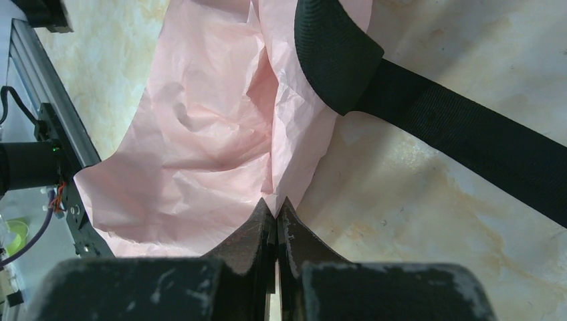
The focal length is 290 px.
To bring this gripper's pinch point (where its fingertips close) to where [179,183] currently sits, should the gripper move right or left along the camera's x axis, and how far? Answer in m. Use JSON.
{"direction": "left", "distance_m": 0.070}

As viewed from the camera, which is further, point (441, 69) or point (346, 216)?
point (346, 216)

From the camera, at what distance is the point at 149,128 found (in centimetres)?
21.6

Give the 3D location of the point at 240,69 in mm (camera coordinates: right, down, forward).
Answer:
(-27, -59, 181)

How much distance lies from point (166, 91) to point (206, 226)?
103 millimetres

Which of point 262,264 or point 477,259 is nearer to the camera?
point 262,264

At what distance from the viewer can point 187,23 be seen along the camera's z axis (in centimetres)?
20.0

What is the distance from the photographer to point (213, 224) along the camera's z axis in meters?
0.193

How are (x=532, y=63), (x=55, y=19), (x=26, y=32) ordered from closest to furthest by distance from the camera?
(x=532, y=63) < (x=55, y=19) < (x=26, y=32)

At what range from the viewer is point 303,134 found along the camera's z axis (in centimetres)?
13.2

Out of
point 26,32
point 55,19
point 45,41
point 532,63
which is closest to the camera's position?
point 532,63

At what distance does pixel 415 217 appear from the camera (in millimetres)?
140

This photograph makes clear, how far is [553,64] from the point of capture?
4.17 inches

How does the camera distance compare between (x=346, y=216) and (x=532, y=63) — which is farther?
(x=346, y=216)

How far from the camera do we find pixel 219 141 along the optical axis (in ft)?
0.637

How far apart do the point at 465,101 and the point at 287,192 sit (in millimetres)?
89

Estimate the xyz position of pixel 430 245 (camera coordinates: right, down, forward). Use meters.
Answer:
(0.070, 0.040, 0.137)

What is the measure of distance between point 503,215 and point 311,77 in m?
0.099

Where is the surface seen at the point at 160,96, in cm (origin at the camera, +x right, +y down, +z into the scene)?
(-9.2, -4.9, 21.5)

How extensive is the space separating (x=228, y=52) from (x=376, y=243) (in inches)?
5.75

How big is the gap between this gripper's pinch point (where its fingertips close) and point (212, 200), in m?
0.066

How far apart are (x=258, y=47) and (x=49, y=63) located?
1.452 feet

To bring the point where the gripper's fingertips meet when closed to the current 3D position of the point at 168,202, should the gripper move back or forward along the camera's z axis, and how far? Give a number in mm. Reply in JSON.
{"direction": "forward", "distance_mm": 55}

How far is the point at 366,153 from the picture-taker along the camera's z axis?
0.499 feet

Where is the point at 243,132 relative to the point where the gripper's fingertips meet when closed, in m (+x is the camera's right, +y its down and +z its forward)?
(-0.022, -0.040, 0.039)

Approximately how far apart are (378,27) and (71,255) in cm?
52.2

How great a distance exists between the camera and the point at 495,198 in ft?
0.394
